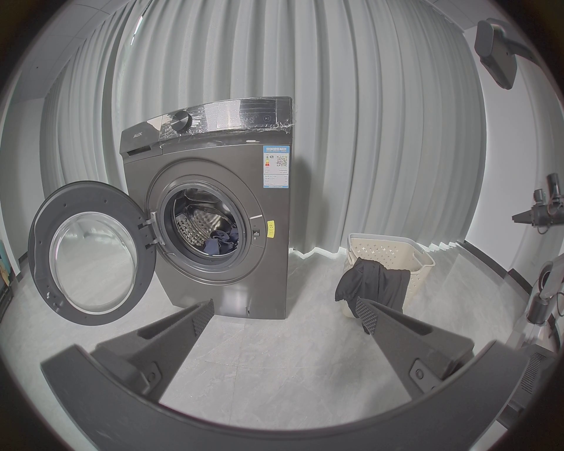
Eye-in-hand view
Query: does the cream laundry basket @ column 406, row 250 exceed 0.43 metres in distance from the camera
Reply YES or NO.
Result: YES.
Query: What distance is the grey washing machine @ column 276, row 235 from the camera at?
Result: The depth is 46.3 centimetres.
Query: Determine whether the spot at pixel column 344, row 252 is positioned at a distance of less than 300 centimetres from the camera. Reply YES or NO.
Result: YES.
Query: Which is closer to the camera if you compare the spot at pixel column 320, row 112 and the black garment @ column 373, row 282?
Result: It looks like the black garment @ column 373, row 282 is nearer.
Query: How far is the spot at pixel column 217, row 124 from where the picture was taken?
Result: About 33.0 centimetres from the camera.
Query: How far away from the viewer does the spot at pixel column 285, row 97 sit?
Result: Approximately 31.4 centimetres.
